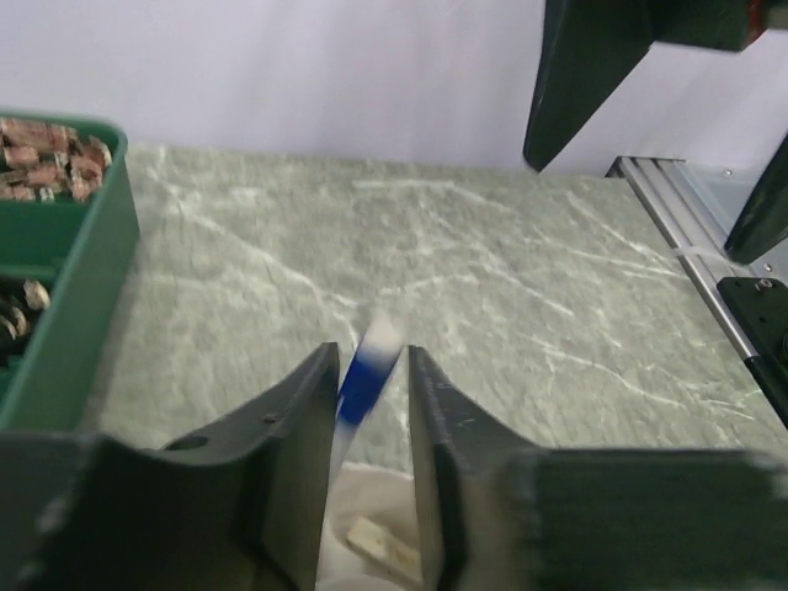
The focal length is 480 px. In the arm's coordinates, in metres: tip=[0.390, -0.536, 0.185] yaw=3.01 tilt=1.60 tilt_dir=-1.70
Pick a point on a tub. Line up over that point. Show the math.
Tub: at (357, 493)
Where the gripper would land: (373, 355)
Gap right in the picture ≈ 0.001 m
Gap up in the picture ≈ -0.018 m
Picture right, in the arm's axes = (cos(yaw), sin(yaw)) = (cos(3.01), sin(3.01)) = (-0.991, 0.131)
Picture up, in the arm's axes = (-sin(yaw), cos(yaw)) = (-0.131, -0.991)
Move = gap right × picture right + gap up × picture up = 0.001 × (-0.991, 0.131) + (-0.018) × (-0.131, -0.991) = (0.001, 0.018) m
Target = tip + move = (0.390, -0.536) + (0.001, 0.018) = (0.391, -0.518) m
Length of the move = √(0.001² + 0.018²) = 0.018 m
Lined up to begin with (within 0.02 m)? 0.018 < 0.02, so yes
